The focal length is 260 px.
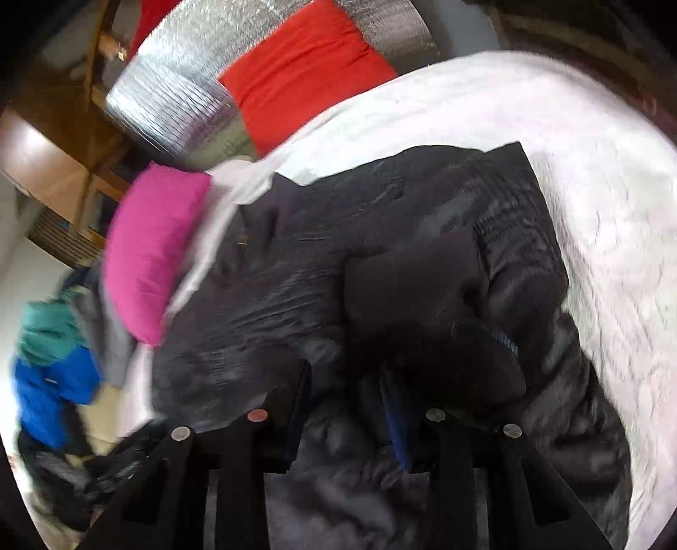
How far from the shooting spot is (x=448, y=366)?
4.12 inches

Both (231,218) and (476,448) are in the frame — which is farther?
(231,218)

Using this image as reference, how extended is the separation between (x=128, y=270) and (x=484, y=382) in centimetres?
56.8

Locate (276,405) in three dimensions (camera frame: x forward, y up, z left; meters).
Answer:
(0.085, -0.038, 0.024)

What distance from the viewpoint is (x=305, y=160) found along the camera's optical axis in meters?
0.35

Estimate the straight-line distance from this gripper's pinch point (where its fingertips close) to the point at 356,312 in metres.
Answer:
0.03

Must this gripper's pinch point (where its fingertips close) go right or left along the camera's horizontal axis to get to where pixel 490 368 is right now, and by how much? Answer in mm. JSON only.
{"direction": "right", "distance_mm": 61}

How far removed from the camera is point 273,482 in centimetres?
13.6

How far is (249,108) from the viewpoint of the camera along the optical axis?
1.682 ft

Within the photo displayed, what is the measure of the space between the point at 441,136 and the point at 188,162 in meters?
0.94

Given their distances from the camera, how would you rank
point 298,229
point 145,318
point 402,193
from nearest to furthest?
1. point 402,193
2. point 298,229
3. point 145,318

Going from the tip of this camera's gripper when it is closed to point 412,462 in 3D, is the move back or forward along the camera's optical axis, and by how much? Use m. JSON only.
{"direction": "back", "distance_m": 0.067}

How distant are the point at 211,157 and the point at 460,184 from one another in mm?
957

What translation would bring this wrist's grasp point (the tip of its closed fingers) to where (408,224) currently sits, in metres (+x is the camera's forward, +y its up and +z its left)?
(0.023, 0.082, -0.038)

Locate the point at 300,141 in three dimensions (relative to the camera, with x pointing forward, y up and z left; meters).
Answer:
(0.401, 0.280, 0.077)

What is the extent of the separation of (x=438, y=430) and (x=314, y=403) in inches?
2.88

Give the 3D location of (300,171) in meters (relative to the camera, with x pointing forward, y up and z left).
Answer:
(0.337, 0.180, 0.062)

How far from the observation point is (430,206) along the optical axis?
0.475ft

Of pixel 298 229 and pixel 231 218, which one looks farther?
pixel 231 218

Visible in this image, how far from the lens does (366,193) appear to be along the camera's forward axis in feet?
0.66

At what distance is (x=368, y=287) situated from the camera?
14.5 centimetres

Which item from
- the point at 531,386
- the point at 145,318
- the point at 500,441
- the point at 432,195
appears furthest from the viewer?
the point at 145,318

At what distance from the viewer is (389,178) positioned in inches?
7.63

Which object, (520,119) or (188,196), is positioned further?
(188,196)

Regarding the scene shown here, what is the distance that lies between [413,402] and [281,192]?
273 millimetres

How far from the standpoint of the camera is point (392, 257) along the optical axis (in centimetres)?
14.5

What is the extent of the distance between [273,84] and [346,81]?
0.19 metres
